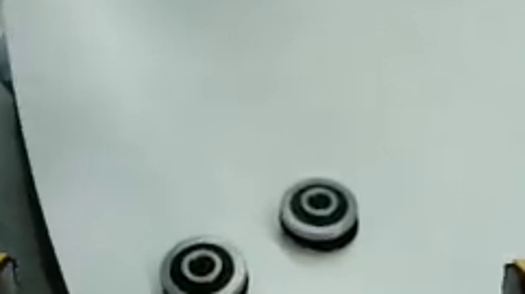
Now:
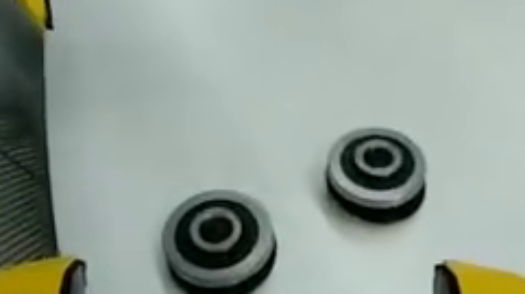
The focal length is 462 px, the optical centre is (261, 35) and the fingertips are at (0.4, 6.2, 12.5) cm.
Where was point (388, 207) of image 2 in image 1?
[330, 239]
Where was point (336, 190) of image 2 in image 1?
[289, 229]
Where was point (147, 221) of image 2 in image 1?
[143, 260]
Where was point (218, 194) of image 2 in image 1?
[201, 239]
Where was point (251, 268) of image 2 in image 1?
[232, 293]
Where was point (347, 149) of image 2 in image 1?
[295, 196]
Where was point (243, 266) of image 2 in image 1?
[225, 292]
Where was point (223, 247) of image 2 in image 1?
[209, 278]
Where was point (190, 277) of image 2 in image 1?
out of view
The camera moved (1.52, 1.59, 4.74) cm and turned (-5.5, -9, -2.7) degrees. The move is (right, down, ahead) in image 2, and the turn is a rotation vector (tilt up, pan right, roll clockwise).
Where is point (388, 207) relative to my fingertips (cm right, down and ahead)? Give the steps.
Same point in image 1: (330, 239)
Lens distortion: too large to triangulate
Estimated depth ≈ 16.9 cm
Right of the camera ≈ 5.1 cm
Down from the camera ≈ 6.9 cm
From the fingertips = (right, down, depth) − fingertips = (5.1, 6.9, 16.9) − (0.4, 6.2, 12.5) = (4.7, 0.7, 4.4) cm
Is that point where the fingertips would close? no
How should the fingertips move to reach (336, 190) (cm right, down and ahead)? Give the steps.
Same point in image 1: (289, 229)
Lens distortion: too large to triangulate
Estimated depth ≈ 18.0 cm
Right of the camera ≈ 3.1 cm
Down from the camera ≈ 6.4 cm
From the fingertips = (right, down, depth) − fingertips = (3.1, 6.4, 18.0) − (0.4, 6.2, 12.5) = (2.7, 0.2, 5.5) cm
Is that point where the fingertips would close? no
